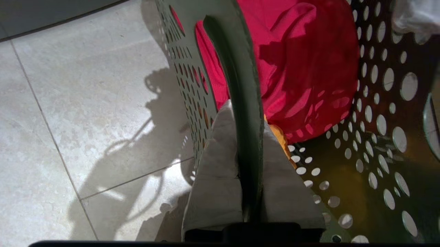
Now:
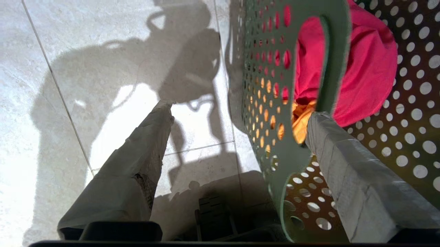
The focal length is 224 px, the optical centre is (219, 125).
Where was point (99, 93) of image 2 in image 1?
[84, 123]
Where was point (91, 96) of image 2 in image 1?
[76, 127]
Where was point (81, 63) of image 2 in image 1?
[67, 99]
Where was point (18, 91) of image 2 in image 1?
[11, 132]
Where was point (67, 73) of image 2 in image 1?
[55, 109]
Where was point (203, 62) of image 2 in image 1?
[172, 83]
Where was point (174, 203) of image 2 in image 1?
[167, 224]
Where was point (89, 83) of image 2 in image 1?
[74, 115]
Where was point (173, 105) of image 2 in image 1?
[151, 123]
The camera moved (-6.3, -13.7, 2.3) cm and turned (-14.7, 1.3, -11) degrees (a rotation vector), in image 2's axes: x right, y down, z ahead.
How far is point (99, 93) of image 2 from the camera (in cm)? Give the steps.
Same point in image 1: (84, 123)
Lens distortion: small
With the camera's turn undone = (84, 123) rotated by (14.7, -1.3, 11) degrees = (78, 35)
Disparity in y = 35 - 93 = -58 px
Pixels from centre = 35 - 125 = -90 px
Depth = (focal length * move down - pixels from centre * move ahead) / disparity = (224 * (-13.7) - (-90) * 2.3) / (-58) = (-3068.8 - (-207)) / (-58) = -2861.8 / (-58) = 49.3 cm
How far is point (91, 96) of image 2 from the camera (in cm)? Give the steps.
Same point in image 1: (76, 127)
Lens distortion: small
With the camera's turn undone = (76, 127) rotated by (14.7, -1.3, 11) degrees = (70, 38)
Disparity in y = 38 - 96 = -58 px
Pixels from centre = 38 - 125 = -87 px
Depth = (focal length * move down - pixels from centre * move ahead) / disparity = (224 * (-13.7) - (-87) * 2.3) / (-58) = (-3068.8 - (-200.1)) / (-58) = -2868.7 / (-58) = 49.5 cm
